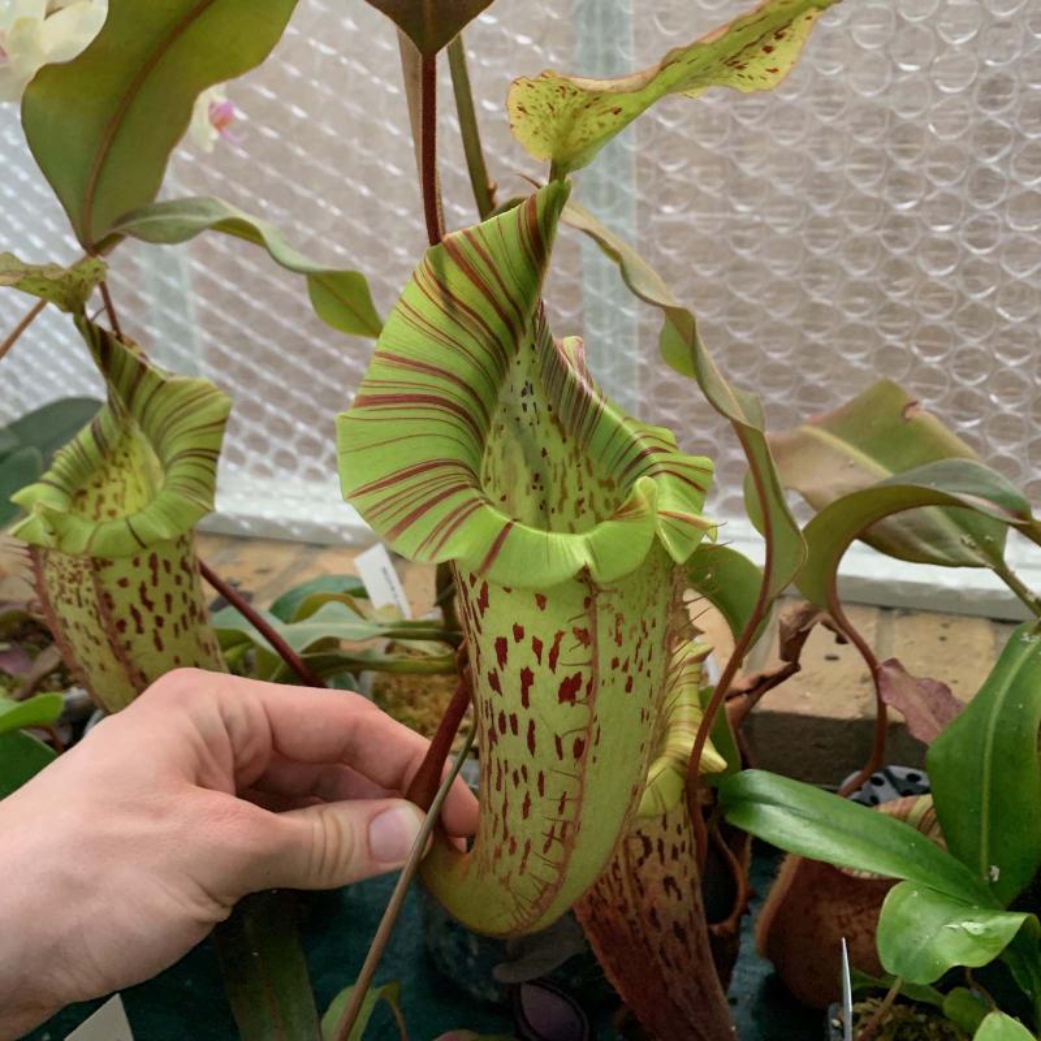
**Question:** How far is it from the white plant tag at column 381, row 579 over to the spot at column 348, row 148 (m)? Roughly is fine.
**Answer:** 0.22

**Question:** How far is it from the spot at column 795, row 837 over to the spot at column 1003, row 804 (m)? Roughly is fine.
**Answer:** 0.06

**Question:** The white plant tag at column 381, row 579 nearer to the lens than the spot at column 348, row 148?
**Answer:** yes

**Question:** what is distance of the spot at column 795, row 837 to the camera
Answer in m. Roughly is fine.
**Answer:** 0.43

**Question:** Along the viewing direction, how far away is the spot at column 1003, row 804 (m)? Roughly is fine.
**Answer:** 0.45

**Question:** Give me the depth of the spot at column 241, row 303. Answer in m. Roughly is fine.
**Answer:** 0.83

